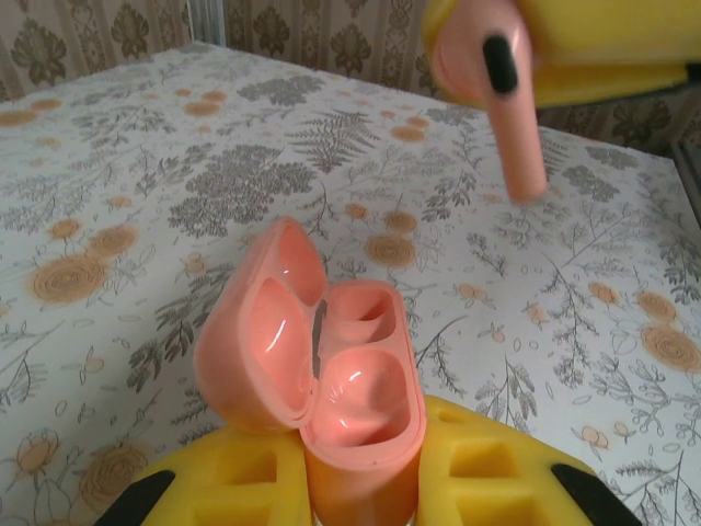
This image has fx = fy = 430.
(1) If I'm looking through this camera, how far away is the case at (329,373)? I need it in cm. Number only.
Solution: 7.7
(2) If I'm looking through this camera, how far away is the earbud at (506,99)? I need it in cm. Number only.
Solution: 5.6
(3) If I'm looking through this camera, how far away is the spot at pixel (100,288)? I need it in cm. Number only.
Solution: 27.0
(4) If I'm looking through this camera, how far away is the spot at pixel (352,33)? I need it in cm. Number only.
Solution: 64.5
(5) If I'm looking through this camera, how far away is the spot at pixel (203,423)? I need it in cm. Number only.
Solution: 21.2
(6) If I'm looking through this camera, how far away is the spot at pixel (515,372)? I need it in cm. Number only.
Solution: 25.5
